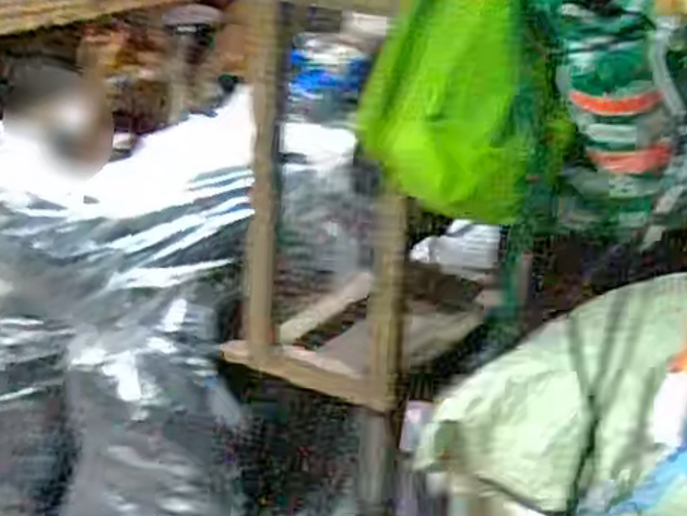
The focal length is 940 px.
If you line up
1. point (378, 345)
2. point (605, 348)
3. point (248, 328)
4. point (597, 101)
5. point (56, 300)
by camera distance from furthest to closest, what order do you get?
point (56, 300) → point (248, 328) → point (378, 345) → point (597, 101) → point (605, 348)

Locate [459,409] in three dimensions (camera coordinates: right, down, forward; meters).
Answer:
(0.114, 0.150, 0.922)

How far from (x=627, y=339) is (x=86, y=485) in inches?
41.16

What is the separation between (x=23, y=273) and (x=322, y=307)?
20.23 inches

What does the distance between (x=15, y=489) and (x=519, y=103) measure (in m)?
1.171

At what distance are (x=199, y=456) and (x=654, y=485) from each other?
0.768m

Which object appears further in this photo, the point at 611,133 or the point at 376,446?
the point at 376,446

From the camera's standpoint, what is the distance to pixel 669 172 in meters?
0.810

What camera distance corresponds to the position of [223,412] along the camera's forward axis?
1401mm

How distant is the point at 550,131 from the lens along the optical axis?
2.823ft

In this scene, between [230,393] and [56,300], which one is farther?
[56,300]

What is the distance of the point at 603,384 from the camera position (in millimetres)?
784

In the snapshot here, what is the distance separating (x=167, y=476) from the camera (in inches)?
54.93

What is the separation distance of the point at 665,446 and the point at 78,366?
3.053ft

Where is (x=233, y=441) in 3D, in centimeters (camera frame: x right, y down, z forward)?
(-16.4, 27.5, 141.4)

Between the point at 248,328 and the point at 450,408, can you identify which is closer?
the point at 450,408

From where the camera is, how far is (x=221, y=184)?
1.552 metres

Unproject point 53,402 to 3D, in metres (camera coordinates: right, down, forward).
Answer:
(-0.480, 0.240, 1.588)

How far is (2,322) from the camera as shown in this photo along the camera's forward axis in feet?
5.203

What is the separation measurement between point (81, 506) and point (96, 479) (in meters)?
0.086

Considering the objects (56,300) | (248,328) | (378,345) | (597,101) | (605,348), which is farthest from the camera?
(56,300)

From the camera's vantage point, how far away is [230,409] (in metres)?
1.411

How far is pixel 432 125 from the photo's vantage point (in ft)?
2.813
